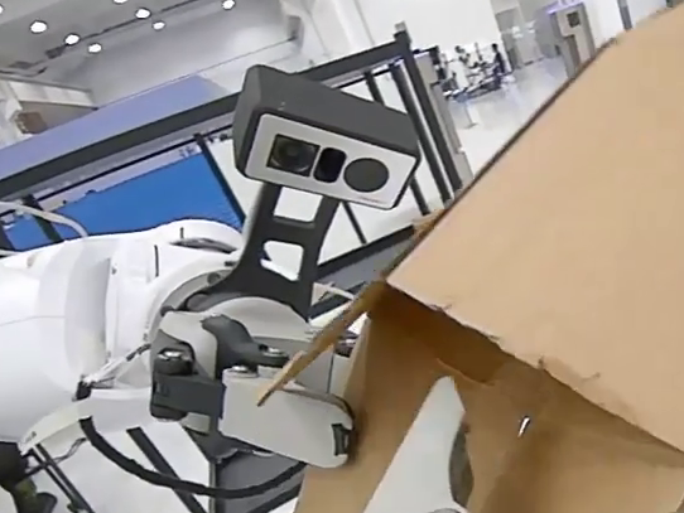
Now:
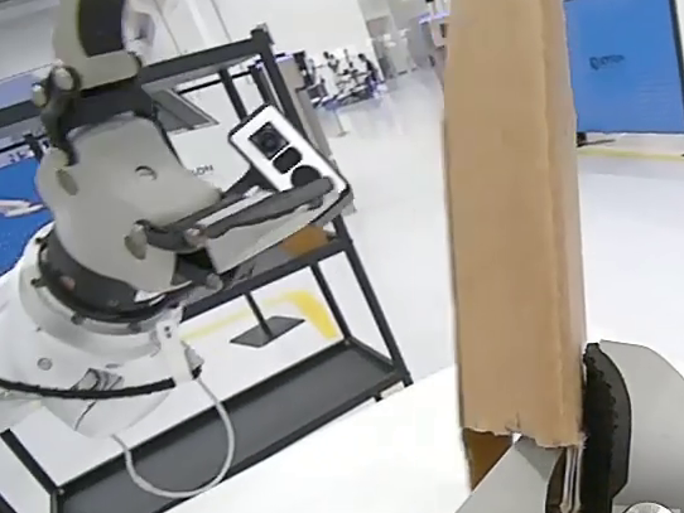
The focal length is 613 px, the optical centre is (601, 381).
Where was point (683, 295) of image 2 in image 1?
out of view
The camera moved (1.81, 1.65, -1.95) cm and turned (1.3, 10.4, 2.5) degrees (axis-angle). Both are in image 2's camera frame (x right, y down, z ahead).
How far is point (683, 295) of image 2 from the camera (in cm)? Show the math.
In image 1: out of view, so can't triangulate
Estimated depth ~ 229.9 cm
